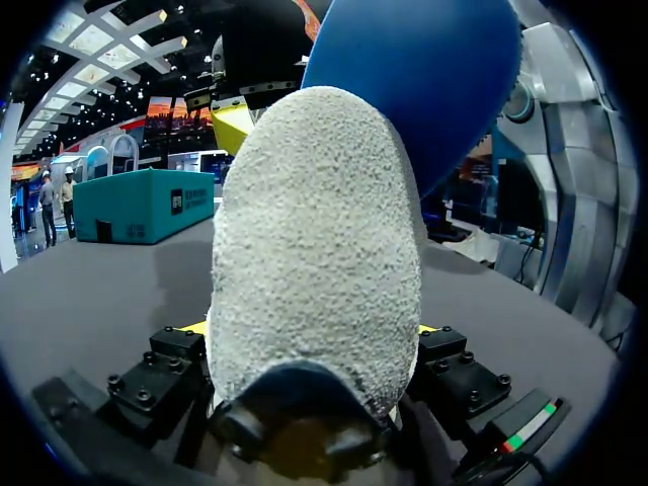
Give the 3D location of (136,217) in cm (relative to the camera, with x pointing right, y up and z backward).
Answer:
(-33.8, 4.7, -29.3)

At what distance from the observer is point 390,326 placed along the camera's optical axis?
0.155ft

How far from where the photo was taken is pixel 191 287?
19.8 centimetres

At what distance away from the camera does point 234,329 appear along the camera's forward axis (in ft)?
0.15

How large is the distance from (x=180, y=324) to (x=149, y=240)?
276 mm

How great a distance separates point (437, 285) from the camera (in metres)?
0.24

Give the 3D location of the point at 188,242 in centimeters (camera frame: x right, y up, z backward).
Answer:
(-23.9, 0.0, -34.9)

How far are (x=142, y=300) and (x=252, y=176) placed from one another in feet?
0.66

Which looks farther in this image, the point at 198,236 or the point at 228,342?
the point at 198,236

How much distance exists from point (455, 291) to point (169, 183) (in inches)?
20.67

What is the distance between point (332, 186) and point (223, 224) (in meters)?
0.03

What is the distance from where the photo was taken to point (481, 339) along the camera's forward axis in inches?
5.00

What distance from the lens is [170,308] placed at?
6.07 inches

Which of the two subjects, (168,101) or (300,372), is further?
(168,101)

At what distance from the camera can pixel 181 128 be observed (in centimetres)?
417.8

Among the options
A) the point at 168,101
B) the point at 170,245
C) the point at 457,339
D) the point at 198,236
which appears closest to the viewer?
the point at 457,339

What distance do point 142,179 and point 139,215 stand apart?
0.07m

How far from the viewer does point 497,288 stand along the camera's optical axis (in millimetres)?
219

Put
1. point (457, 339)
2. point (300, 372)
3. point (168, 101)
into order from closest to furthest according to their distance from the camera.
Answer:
point (300, 372) < point (457, 339) < point (168, 101)

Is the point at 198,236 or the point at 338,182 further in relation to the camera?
the point at 198,236

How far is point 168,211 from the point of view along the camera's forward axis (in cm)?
36.3

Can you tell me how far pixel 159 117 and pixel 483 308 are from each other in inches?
262.67

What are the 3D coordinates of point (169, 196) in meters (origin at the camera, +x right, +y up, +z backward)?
(-0.307, 0.094, -0.362)
